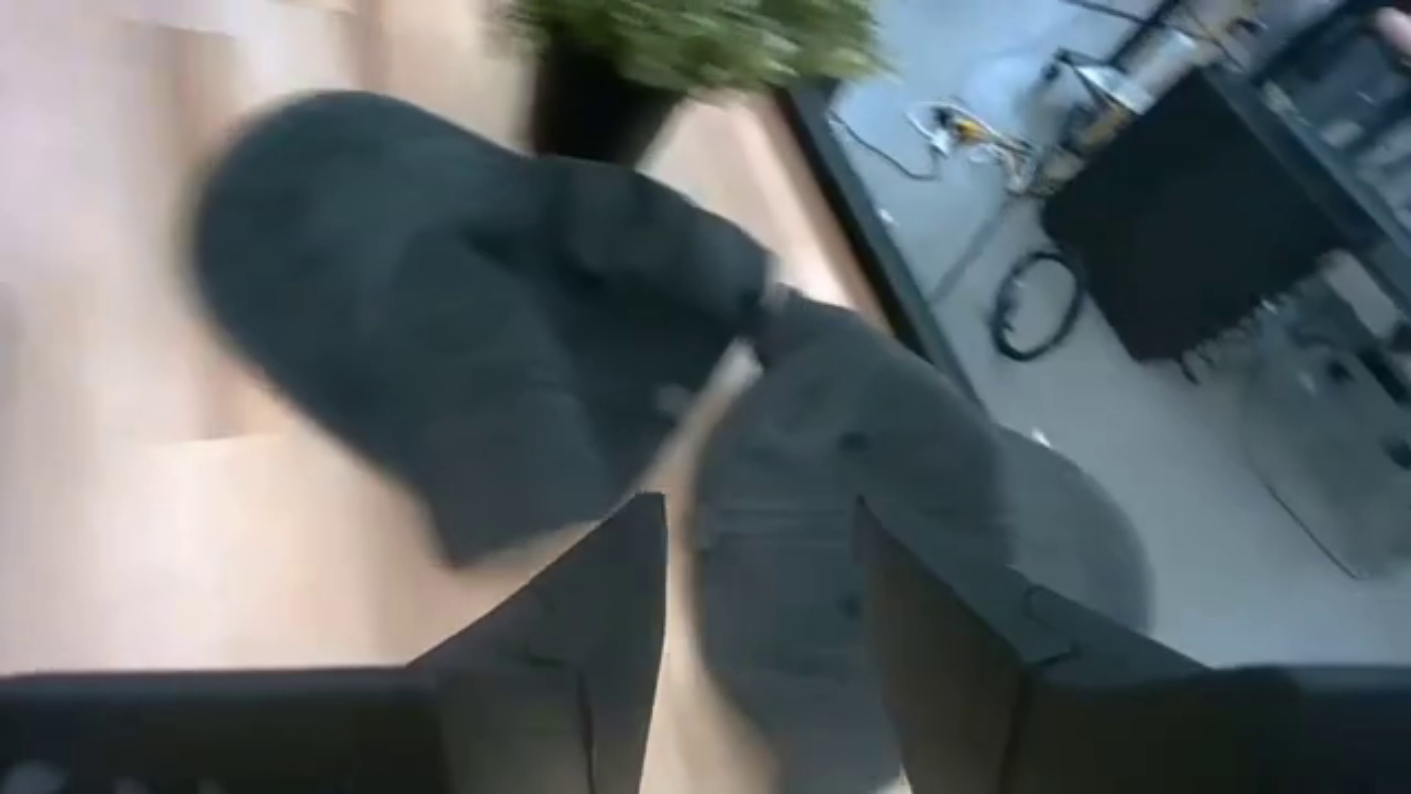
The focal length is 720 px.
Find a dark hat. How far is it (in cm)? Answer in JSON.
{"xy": [488, 301], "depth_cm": 25.2}
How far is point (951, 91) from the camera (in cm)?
247.5
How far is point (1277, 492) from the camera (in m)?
2.066
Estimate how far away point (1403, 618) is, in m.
2.010
